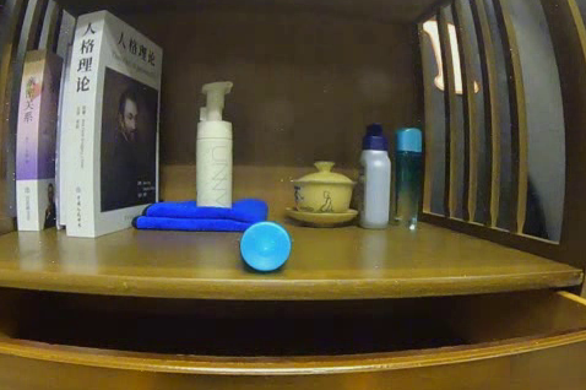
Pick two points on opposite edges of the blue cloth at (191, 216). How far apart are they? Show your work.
True span ≈ 14.2 cm
Edges: (136, 218), (266, 214)
Span in pixels = √((266 − 136)² + (218 − 214)²) = 130 px
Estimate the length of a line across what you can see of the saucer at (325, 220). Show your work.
True span ≈ 8.1 cm
Edges: (287, 216), (355, 218)
Span in pixels = √((355 − 287)² + (218 − 216)²) = 68 px
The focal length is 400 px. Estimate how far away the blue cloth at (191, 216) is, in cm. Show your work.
Distance from the camera = focal length × true span / span in pixels = 400 × 14.2 / 130 = 43.7 cm
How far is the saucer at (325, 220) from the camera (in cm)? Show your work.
Distance from the camera = focal length × true span / span in pixels = 400 × 8.1 / 68 = 47.6 cm
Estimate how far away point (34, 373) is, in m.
0.140
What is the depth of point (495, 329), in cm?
31.4
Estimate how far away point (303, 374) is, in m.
0.140
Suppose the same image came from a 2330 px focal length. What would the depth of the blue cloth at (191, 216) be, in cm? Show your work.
Distance from the camera = focal length × true span / span in pixels = 2330 × 14.2 / 130 = 254.5 cm
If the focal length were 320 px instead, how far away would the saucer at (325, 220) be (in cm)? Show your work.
Distance from the camera = focal length × true span / span in pixels = 320 × 8.1 / 68 = 38.1 cm
